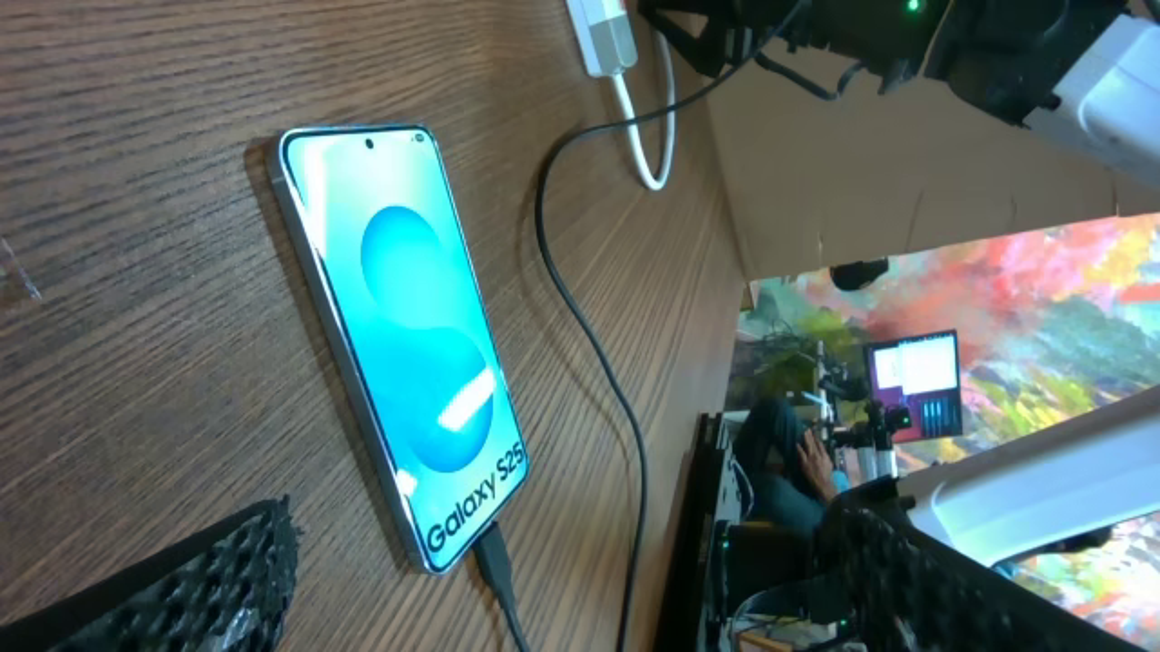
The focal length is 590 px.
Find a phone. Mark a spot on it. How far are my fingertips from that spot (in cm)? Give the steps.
Where the fingertips would meet: at (575, 536), depth ≈ 9.5 cm
Phone: at (359, 178), depth ≈ 18.1 cm
Forward = object depth - fingertip depth = 18.1 - 9.5 = 8.6 cm
Right of the fingertips ≈ -6.7 cm
Down from the fingertips ≈ -8.0 cm
Straight-line distance = sqrt(forward^2 + right^2 + down^2) = sqrt(8.6^2 + (-6.7)^2 + (-8.0)^2) = 13.5 cm
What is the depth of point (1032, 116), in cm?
35.0
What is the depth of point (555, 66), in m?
0.343
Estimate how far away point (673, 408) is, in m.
0.467
